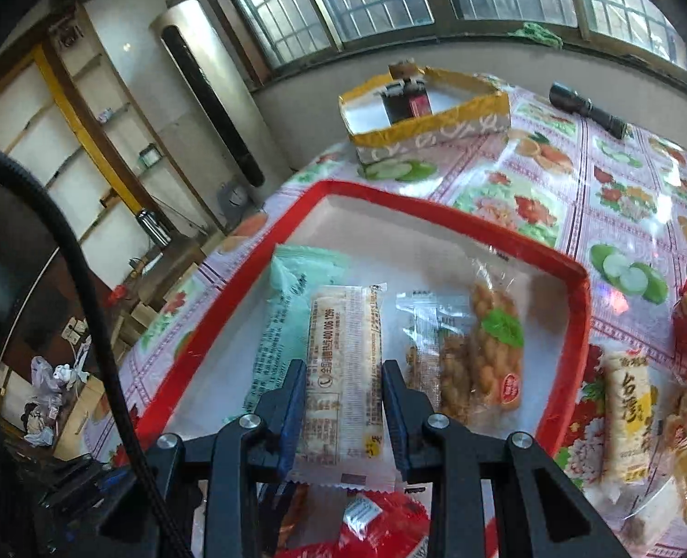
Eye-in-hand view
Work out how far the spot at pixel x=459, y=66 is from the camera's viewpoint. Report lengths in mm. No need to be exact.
826 mm

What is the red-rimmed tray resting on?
It's on a table covered with a floral and fruit-patterned tablecloth.

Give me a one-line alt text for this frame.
A black two-jaw gripper reaches into a red-rimmed tray of wrapped snacks on a patterned tablecloth near a window.

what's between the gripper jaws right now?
A pale wrapped snack bar

